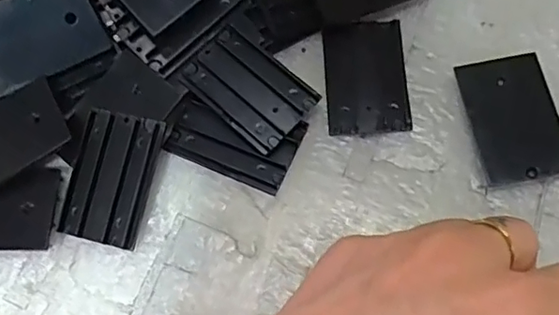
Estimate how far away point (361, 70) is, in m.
0.255
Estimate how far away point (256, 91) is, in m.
0.249
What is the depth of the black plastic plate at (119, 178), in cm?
24.3
